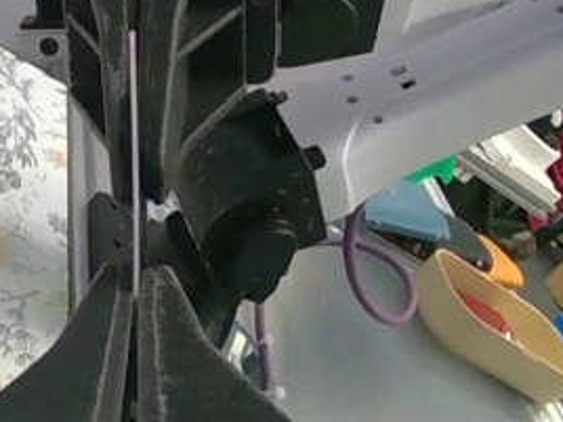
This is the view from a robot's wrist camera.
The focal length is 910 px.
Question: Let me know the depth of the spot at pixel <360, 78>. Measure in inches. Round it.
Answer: 19in

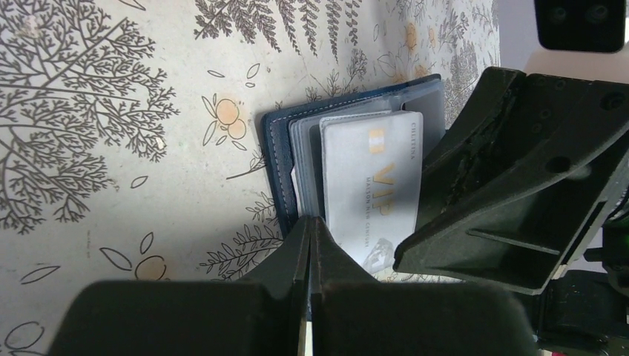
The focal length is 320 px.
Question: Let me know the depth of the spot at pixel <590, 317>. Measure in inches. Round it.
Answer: 12in

